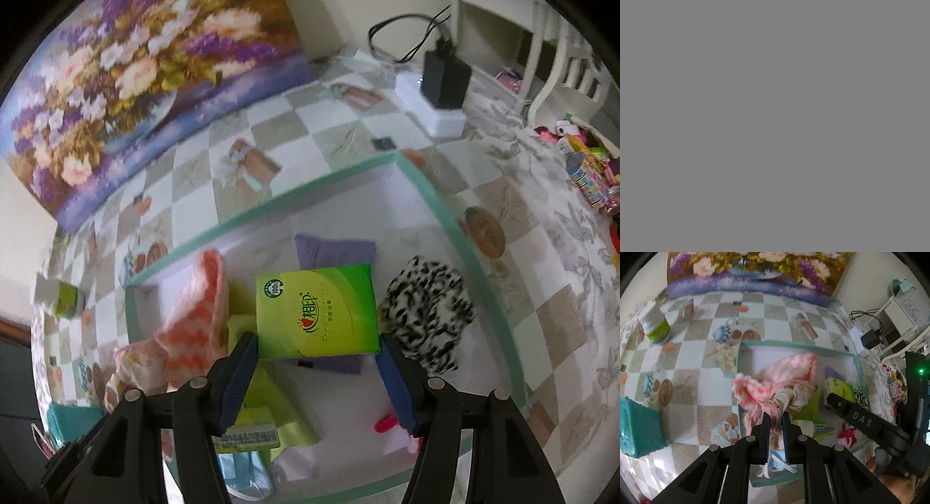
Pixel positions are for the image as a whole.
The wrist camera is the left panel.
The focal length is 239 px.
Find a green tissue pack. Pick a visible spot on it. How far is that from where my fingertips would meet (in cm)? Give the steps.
Where the fingertips would meet: at (316, 338), depth ≈ 12.9 cm
Green tissue pack: at (316, 310), depth ≈ 12.4 cm
Ahead = object depth - fingertip depth = 12.4 - 12.9 = -0.5 cm
Right of the fingertips ≈ 0.0 cm
Down from the fingertips ≈ -1.7 cm
Total distance = √(ahead² + right² + down²) = √((-0.5)² + 0.0² + (-1.7)²) = 1.8 cm
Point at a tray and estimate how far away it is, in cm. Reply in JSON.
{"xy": [446, 217], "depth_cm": 15.7}
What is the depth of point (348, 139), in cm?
22.7
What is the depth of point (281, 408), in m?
0.147
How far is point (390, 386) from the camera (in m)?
0.093
